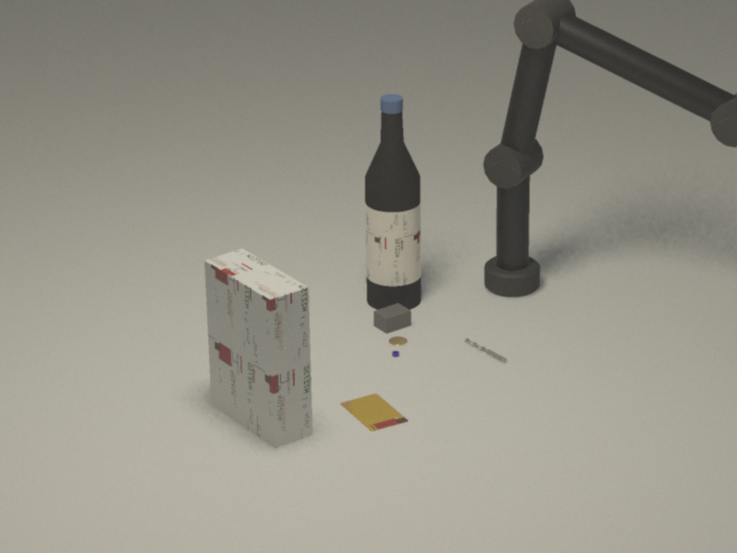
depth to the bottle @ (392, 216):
3.3 m
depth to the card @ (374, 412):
3.1 m
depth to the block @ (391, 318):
3.3 m
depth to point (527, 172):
3.3 m
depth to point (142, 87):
4.2 m
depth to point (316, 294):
3.4 m
